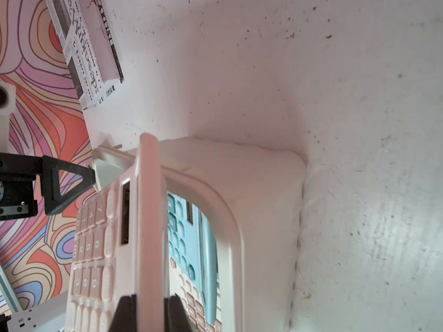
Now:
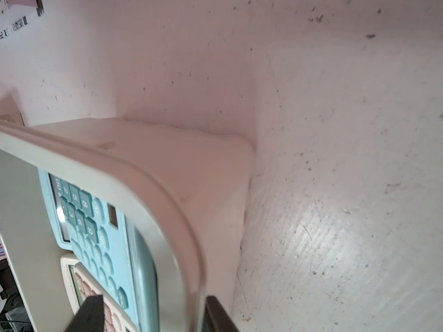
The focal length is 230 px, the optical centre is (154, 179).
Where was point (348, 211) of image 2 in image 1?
[359, 169]
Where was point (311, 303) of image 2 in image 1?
[358, 266]
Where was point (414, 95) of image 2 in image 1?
[374, 66]
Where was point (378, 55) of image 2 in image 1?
[339, 47]
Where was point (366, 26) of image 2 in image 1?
[324, 31]
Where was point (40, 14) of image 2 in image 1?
[122, 81]
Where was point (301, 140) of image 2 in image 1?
[305, 121]
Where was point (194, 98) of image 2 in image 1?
[224, 110]
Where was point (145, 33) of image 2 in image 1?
[186, 76]
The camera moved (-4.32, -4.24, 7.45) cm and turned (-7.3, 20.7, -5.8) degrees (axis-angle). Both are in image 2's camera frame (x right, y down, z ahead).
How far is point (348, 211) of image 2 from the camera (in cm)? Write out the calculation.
In image 1: (359, 169)
Lens distortion: small
Without the rotation = (359, 169) rotated by (7.3, -20.7, 5.8) degrees = (245, 157)
Disparity in x = 245 − 348 = -103 px
Pixels from centre = 245 − 154 = 91 px
Depth = (focal length × move right − pixels from centre × move ahead) ÷ disparity = (230 × (-4.32) − 91 × 7.45) ÷ (-103) = (-993.6 − 677.95) ÷ (-103) = -1671.55 ÷ (-103) = 16.2 cm
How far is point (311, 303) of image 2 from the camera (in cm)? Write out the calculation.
In image 1: (358, 266)
Lens distortion: small, but non-square pixels can throw off triangulation
Depth by eye ≈ 20.0 cm
